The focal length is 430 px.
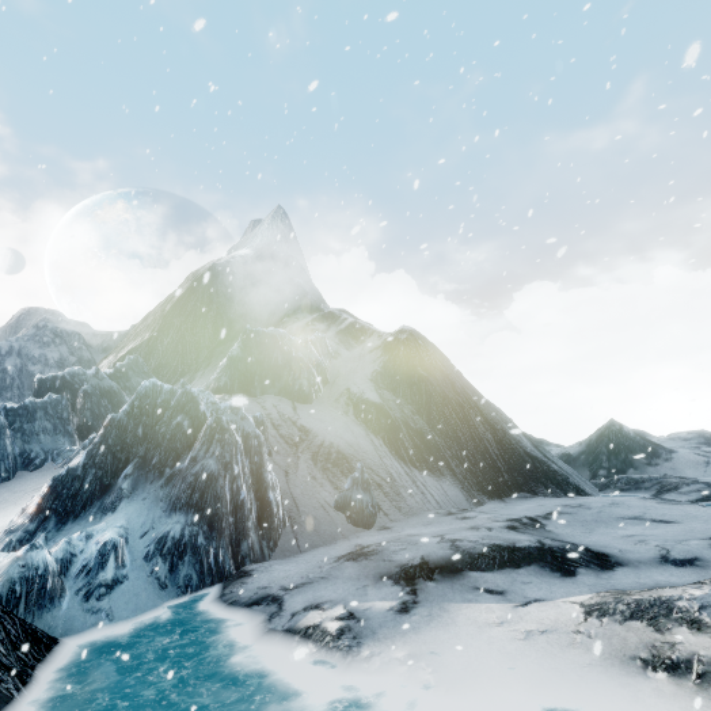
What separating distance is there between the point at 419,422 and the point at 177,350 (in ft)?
75.8

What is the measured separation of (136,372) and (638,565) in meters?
32.3

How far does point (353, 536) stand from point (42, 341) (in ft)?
239

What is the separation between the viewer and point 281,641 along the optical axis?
6927 millimetres

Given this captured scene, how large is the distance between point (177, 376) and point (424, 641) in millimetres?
31160

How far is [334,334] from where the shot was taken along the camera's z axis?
3152 cm

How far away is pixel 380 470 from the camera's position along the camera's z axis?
1732cm

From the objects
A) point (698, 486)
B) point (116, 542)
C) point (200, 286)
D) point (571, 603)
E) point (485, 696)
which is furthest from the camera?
point (200, 286)

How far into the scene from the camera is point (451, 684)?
5.23 metres

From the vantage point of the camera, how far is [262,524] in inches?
521

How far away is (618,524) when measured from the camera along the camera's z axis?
12810 mm

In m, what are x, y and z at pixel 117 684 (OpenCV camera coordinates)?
(-3.53, 4.89, 6.60)

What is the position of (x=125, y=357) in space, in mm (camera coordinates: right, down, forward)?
(-18392, 176, 35271)

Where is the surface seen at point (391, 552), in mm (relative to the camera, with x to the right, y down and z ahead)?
(841, 4580, 10100)

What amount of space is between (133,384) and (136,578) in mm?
24215

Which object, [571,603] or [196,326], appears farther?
[196,326]

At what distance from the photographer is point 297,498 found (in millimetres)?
15400

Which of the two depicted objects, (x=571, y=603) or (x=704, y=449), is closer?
(x=571, y=603)

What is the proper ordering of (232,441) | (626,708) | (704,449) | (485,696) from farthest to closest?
(704,449), (232,441), (485,696), (626,708)

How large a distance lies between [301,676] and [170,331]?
35.2 meters

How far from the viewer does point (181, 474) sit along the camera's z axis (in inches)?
523

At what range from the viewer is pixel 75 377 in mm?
28986
